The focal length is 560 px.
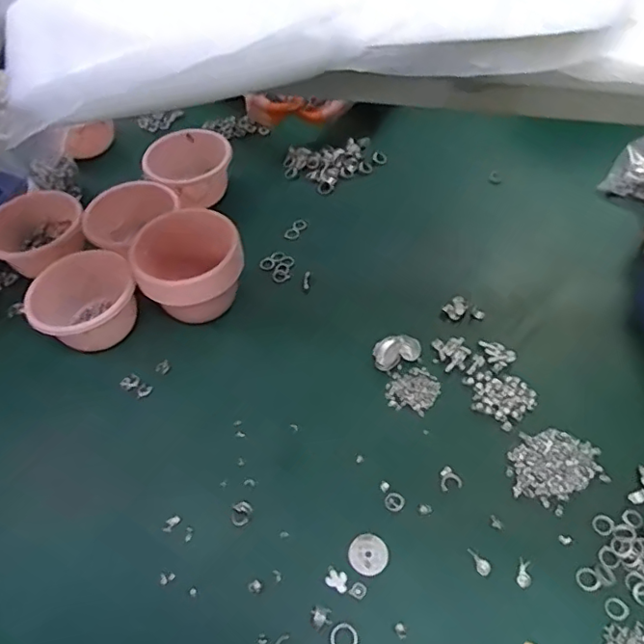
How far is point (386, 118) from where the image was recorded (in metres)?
1.093

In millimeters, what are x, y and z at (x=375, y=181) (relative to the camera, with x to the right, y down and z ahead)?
(99, -258, 1030)

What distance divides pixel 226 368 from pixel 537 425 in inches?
16.47

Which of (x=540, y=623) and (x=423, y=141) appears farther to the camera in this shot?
(x=423, y=141)

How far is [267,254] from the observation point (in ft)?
3.012

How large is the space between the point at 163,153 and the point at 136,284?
0.313m

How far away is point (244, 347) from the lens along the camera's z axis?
2.660ft

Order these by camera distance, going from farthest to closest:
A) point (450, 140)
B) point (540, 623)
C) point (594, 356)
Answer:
1. point (450, 140)
2. point (594, 356)
3. point (540, 623)

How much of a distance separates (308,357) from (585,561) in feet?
1.359

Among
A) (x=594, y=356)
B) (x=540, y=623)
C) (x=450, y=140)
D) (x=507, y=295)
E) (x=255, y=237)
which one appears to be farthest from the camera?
(x=450, y=140)

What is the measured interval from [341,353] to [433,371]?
0.130 m

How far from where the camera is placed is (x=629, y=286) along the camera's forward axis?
0.861 m

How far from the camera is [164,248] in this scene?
80.7 centimetres

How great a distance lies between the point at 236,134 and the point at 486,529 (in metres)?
0.861

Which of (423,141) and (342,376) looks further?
(423,141)

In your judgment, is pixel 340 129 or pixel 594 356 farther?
pixel 340 129

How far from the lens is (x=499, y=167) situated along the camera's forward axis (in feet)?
3.343

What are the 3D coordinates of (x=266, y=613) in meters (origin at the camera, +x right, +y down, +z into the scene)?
(-0.058, 0.306, 0.587)

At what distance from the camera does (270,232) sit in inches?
37.51

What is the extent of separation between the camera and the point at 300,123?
1070mm

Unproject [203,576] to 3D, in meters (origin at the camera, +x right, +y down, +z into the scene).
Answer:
(-0.130, 0.281, 0.617)

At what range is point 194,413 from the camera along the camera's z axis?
0.741 metres

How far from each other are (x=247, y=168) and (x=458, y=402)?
60.4cm
